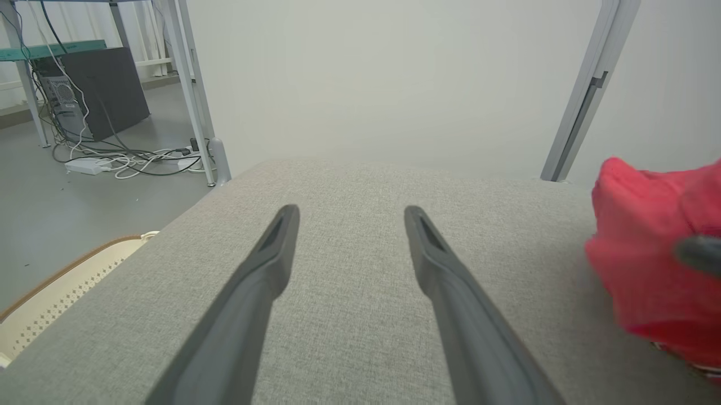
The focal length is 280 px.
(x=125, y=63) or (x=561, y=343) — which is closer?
(x=561, y=343)

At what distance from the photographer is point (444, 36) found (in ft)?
2.031

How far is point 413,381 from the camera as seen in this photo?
171mm

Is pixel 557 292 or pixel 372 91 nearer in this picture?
pixel 557 292

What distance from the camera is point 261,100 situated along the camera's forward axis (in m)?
0.828

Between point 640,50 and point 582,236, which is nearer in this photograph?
point 582,236

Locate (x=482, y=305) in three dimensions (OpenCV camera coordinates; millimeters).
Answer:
(29, 27, 64)

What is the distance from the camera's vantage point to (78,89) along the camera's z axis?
4.596 ft

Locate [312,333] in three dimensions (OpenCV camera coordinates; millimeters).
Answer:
(-35, 104, 198)

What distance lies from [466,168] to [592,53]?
1.173 feet

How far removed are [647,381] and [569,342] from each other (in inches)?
1.91

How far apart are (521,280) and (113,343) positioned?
1.080 feet

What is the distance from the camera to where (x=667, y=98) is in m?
0.562

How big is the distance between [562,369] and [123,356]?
0.302 meters

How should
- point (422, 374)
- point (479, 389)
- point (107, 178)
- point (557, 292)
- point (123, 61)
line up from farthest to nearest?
point (123, 61), point (107, 178), point (557, 292), point (422, 374), point (479, 389)

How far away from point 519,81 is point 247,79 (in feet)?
2.363

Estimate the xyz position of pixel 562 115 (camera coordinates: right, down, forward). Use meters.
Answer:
(0.471, -0.178, 0.630)

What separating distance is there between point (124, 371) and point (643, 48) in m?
0.922

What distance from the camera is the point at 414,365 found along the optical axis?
7.03 inches

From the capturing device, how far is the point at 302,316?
0.210m

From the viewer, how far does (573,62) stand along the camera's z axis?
1.894ft

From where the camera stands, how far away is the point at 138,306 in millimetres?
222

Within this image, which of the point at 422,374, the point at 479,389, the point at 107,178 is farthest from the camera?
the point at 107,178
